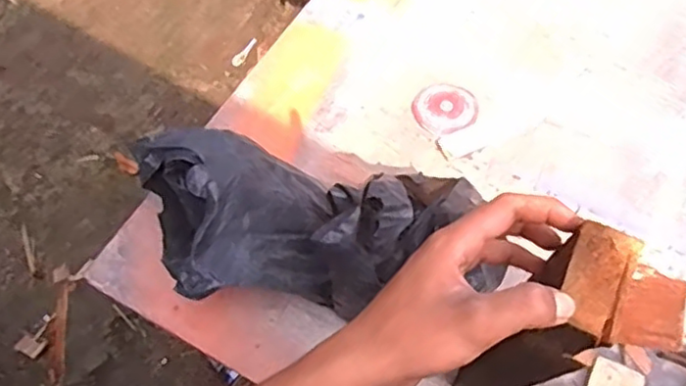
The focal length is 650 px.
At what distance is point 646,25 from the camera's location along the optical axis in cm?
104.8

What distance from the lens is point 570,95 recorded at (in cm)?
96.5

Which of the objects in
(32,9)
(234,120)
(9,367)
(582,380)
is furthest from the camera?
(32,9)

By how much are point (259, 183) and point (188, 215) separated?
86 mm

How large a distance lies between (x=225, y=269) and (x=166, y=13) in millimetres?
1512

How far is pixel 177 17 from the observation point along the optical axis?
198.9 cm

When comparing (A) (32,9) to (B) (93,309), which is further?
(A) (32,9)

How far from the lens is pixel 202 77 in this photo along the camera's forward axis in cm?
184.9

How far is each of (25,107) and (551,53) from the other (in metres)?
1.446

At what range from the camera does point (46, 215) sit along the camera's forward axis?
5.398ft

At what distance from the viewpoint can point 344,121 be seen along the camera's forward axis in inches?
36.95

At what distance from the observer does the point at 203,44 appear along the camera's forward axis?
1.923 meters

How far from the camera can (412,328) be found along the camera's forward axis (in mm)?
337

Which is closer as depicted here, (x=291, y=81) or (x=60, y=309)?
(x=291, y=81)

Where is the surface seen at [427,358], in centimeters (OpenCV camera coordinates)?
(4.3, 8.4, 33.0)

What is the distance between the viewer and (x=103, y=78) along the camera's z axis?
187.2 centimetres

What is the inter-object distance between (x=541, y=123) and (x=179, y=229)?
531 mm

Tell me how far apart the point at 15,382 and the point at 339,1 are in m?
1.100

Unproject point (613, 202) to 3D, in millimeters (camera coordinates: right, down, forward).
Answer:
(368, 13, 885)

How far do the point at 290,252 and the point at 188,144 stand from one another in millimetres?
161

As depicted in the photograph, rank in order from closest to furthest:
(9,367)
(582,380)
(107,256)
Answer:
(582,380) → (107,256) → (9,367)

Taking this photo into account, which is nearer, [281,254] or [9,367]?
[281,254]

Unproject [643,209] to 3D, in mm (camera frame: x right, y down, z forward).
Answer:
(406, 22, 881)
